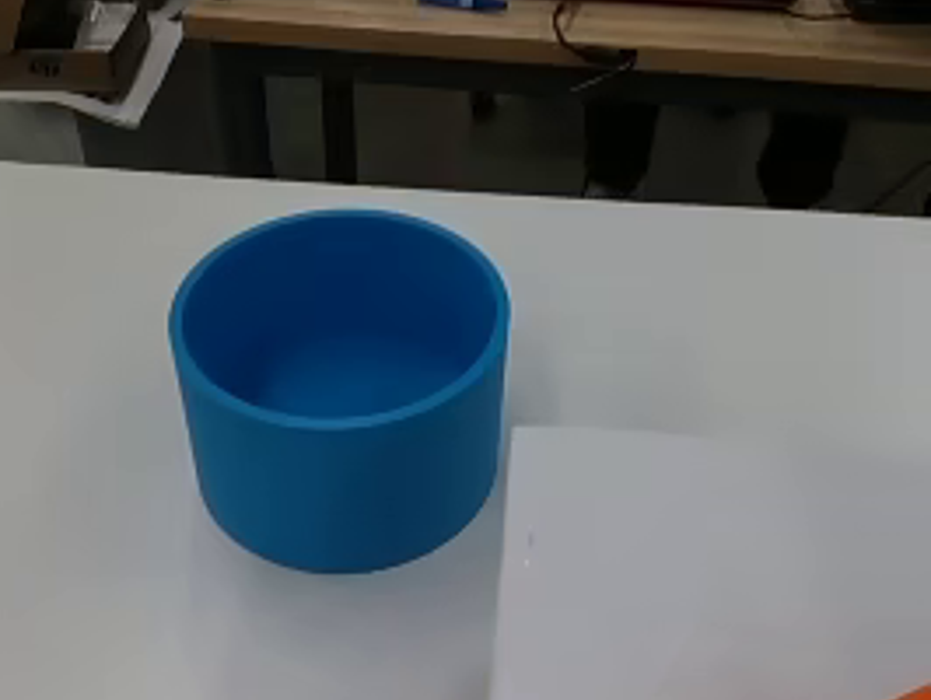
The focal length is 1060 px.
[INFO] the bowl vs the sheet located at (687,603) farther: bowl
[INFO] width (the bowl) (m): 0.150
